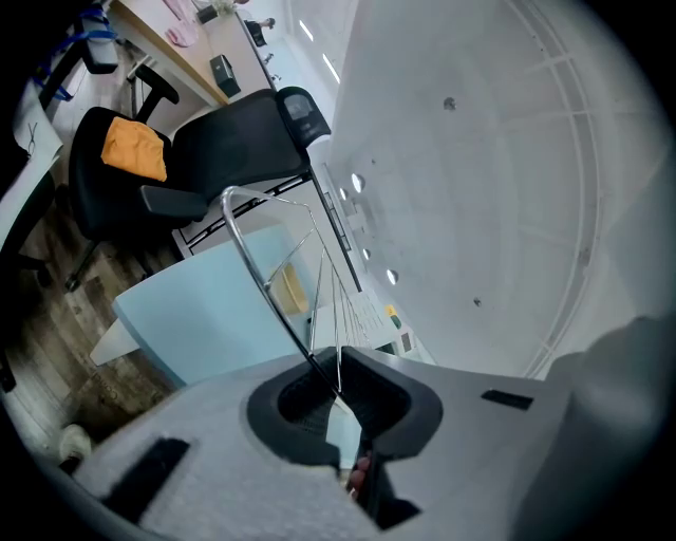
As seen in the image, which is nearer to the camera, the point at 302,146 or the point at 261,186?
the point at 302,146

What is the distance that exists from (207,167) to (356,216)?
6.62m

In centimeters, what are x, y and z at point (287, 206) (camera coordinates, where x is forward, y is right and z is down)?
(80.2, -26.7, -32.6)

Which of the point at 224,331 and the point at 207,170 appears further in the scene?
the point at 207,170

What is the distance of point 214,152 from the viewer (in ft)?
1.53

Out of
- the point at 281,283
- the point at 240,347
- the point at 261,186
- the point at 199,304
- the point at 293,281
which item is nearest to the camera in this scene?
the point at 199,304

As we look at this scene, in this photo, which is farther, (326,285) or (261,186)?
(326,285)

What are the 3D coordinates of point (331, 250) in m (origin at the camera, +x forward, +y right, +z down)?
(0.912, -0.039, -0.095)

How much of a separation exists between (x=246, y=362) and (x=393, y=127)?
14.942 feet

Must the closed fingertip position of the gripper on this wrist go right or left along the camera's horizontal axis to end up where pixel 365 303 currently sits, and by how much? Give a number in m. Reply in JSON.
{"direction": "right", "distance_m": 0.088}

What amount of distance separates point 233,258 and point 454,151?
356.5 cm

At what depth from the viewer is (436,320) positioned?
4.02 metres

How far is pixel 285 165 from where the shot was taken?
582mm

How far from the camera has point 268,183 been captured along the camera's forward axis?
73.5 centimetres

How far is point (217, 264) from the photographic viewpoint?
9.92 inches

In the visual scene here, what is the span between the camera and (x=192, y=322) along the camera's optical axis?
0.16 meters

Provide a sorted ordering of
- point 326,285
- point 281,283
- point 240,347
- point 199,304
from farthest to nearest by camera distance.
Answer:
point 326,285 → point 281,283 → point 240,347 → point 199,304

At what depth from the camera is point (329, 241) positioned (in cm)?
89.1

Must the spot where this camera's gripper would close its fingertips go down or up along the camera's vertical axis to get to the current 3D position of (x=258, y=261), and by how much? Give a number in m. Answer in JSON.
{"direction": "up", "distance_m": 0.070}

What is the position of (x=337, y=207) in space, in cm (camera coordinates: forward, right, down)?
(728.7, -1.7, -284.0)

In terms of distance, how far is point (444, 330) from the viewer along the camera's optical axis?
3.70 meters

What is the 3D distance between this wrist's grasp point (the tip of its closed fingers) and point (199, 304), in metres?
0.22

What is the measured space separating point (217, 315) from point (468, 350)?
4.53 metres

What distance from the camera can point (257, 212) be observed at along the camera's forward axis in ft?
2.60

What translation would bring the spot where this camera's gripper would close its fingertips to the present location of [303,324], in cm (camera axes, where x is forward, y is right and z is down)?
(42.8, -12.9, 15.0)

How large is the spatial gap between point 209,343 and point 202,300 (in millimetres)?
65

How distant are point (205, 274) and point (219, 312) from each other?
2.61 inches
